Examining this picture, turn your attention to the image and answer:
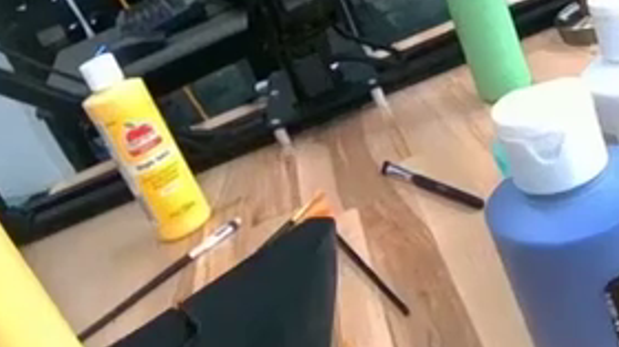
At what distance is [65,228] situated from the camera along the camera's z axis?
0.813 meters

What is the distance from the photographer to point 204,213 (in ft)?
2.146

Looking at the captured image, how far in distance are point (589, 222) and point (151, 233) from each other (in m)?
0.556

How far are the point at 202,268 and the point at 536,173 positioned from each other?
42.6cm

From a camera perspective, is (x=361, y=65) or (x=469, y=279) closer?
(x=469, y=279)

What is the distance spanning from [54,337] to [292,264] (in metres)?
0.389

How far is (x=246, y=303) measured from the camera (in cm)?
7.8

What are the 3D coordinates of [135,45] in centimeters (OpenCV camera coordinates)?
(-32.6, -24.9, 143.3)

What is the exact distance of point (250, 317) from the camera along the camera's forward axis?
0.245 feet

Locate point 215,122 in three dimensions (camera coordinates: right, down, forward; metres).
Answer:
(-0.105, -0.060, 0.861)

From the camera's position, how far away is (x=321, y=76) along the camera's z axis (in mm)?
764

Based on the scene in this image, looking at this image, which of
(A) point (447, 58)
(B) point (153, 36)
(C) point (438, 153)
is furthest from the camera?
(B) point (153, 36)

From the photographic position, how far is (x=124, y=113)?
605 mm

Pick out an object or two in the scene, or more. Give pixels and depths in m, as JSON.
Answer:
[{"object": "blue bottle", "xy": [578, 281], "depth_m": 0.181}]

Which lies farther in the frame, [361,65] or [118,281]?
[361,65]

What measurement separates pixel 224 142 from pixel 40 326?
0.373 meters

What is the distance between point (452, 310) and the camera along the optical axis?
396 mm

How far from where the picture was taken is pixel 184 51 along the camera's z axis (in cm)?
131.8
